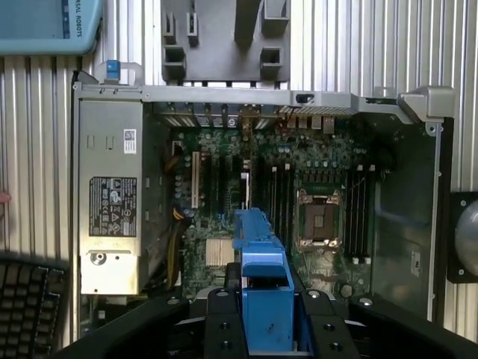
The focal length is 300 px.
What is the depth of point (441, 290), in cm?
32.8
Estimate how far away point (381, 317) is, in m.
0.093
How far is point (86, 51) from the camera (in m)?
0.436
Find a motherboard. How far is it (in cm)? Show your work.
Location: (309, 176)
Opposite edges: (173, 208), (372, 208)
Span in pixels = 372 − 173 = 199 px
True span ≈ 31.5 cm
Depth = focal length × true span ÷ span in pixels = 300 × 31.5 ÷ 199 = 47.5 cm
